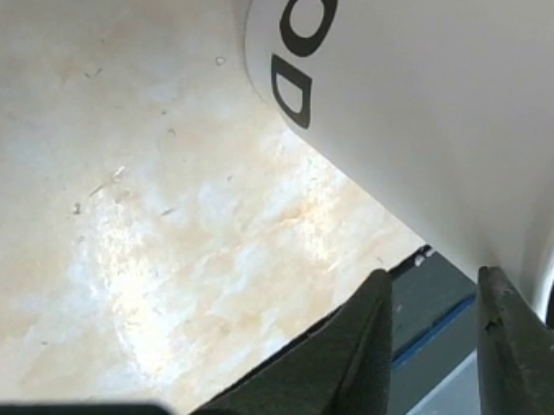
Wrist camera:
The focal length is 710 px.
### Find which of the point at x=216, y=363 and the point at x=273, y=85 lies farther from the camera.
point at x=216, y=363

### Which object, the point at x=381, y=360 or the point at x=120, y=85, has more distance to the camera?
point at x=120, y=85

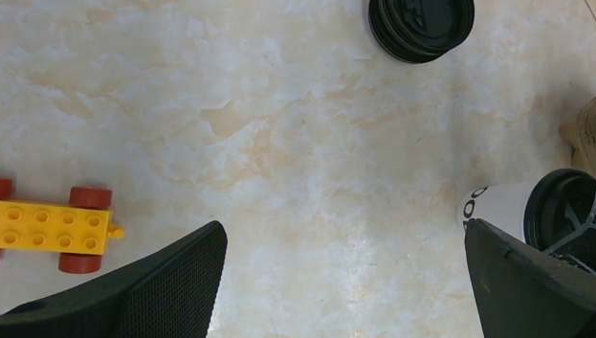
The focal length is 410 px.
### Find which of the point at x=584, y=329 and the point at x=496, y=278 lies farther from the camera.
point at x=496, y=278

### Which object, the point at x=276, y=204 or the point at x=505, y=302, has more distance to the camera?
point at x=276, y=204

